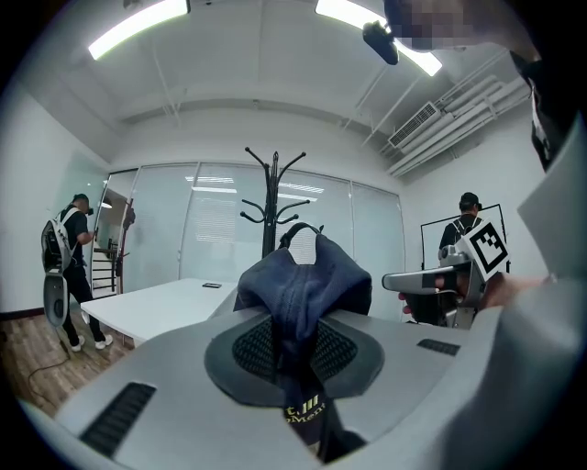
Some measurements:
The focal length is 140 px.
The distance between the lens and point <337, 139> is 6.7 feet.
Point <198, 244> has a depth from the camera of 4.7 feet.
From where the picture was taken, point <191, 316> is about 1.7 feet away.
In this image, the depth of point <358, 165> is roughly 6.6 feet.
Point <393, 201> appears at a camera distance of 6.7 feet.
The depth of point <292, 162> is 2.0 feet.
